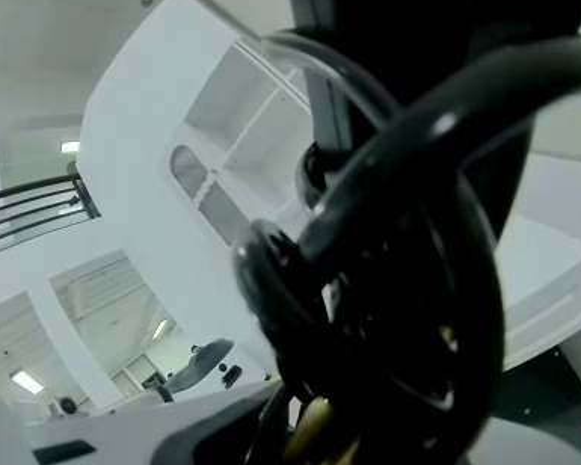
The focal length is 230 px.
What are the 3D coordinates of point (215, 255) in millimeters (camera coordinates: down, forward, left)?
(143, 1444, 489)

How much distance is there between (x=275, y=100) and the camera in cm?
83.6

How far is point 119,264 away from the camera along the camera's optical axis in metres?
2.547

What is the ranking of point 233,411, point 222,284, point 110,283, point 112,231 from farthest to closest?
point 110,283
point 112,231
point 222,284
point 233,411

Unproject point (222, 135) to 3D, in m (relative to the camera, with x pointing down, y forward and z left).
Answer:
(-0.521, 1.182, 0.361)

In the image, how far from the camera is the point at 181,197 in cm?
110.6

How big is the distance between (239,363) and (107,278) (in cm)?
242.6

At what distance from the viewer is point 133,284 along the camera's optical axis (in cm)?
318.0

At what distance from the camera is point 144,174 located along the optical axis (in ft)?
5.235

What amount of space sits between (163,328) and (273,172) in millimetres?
5913

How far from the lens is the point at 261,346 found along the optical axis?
1466mm

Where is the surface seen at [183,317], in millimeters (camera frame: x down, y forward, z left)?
(733, 1858, 971)

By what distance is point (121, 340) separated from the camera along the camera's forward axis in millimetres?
4385

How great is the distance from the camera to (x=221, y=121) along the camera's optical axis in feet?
3.875

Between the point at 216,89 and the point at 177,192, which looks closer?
the point at 216,89

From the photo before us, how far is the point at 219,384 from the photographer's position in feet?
3.583

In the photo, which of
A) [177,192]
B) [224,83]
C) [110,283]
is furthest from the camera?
[110,283]

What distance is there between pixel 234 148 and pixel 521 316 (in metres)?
1.052

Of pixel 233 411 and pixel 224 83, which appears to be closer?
pixel 233 411

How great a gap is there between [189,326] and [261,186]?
1.514 m

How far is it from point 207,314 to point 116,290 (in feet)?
7.547

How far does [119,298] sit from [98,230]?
1.687 meters

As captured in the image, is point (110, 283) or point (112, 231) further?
point (110, 283)
